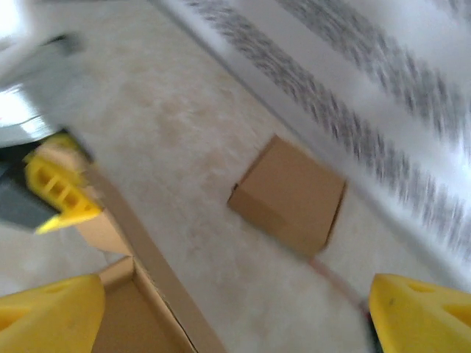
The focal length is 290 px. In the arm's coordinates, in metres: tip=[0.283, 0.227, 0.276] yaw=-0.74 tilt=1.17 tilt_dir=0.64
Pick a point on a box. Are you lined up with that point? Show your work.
Box: pixel (288, 195)
Spot straight below the gripper: below the image
Offset right in the image ~ 0.179 m
Offset up in the image ~ 0.223 m
Image right, in the arm's axes = (cos(yaw), sin(yaw)) = (cos(-0.74), sin(-0.74)) = (0.738, -0.674)
Image up, in the arm's axes = (-sin(yaw), cos(yaw)) = (0.674, 0.738)
Move = offset right * image right + offset up * image up = 0.179 * (0.738, -0.674) + 0.223 * (0.674, 0.738) = (0.282, 0.044) m
New position = tip + move = (0.283, 0.227) + (0.282, 0.044) = (0.565, 0.271) m
Distance to move = sqrt(0.282**2 + 0.044**2) = 0.285 m
Lined up (within 0.02 m)? 0.285 >= 0.02, so no
